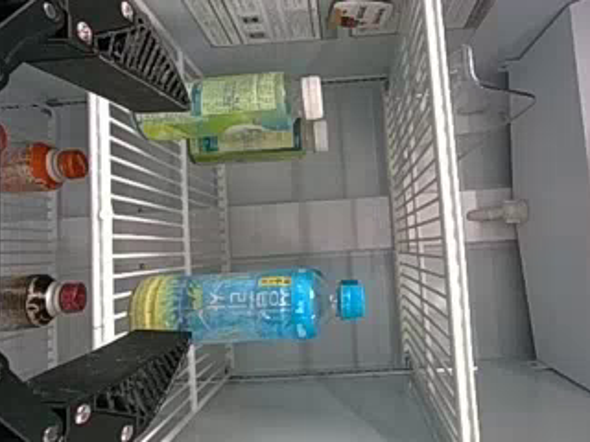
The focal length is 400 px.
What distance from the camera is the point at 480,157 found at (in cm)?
63.1

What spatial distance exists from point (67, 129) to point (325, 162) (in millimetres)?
439

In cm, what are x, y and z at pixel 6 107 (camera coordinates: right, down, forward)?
(-47.5, -18.8, 70.8)

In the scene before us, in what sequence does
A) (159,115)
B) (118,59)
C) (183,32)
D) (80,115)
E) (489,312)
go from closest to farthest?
(118,59) < (159,115) < (183,32) < (489,312) < (80,115)

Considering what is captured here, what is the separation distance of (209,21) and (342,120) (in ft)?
0.89

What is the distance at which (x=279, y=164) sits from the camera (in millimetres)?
682

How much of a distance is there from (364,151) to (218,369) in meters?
0.42

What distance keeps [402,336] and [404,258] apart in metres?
0.14

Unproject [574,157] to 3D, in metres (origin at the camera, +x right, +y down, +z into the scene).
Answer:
(0.333, -0.076, 0.444)

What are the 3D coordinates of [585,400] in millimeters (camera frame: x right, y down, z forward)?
(338, 210, 433)

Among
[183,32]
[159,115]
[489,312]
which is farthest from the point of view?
[489,312]

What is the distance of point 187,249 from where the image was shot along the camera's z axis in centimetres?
51.1

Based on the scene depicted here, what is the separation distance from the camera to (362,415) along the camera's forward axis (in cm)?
46.3

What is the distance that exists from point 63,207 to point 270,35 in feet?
1.55

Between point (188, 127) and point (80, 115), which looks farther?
point (80, 115)

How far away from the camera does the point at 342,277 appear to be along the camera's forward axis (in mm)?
662

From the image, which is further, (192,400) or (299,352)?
(299,352)

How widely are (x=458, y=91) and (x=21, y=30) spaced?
32.0cm

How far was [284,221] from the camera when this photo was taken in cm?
66.1

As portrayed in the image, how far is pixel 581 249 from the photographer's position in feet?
1.45

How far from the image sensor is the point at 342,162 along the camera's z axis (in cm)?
66.8

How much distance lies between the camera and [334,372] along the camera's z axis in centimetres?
62.8
